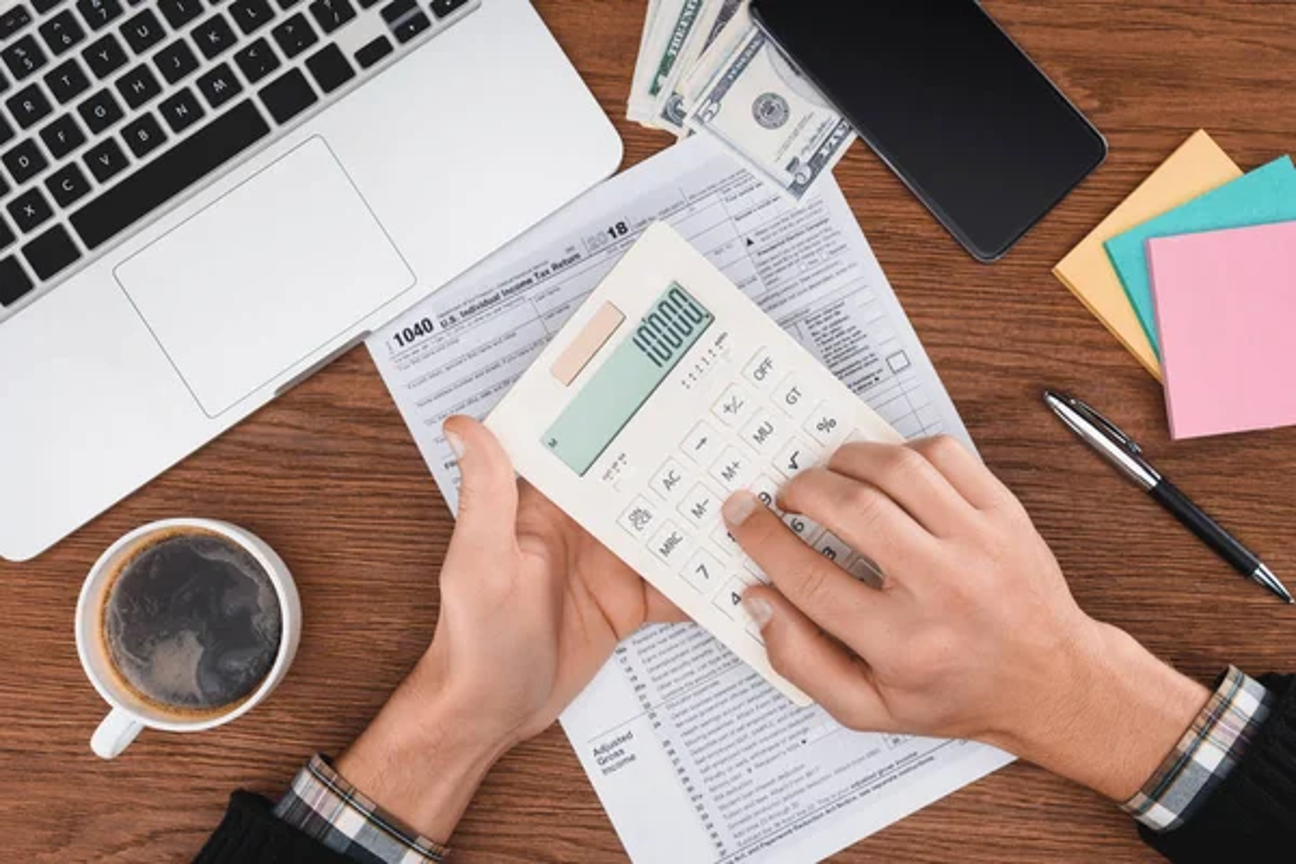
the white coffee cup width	8.1 cm
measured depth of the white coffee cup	61.0 cm
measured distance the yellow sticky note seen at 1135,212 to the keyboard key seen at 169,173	38.9 cm
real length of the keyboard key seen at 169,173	8.5 cm
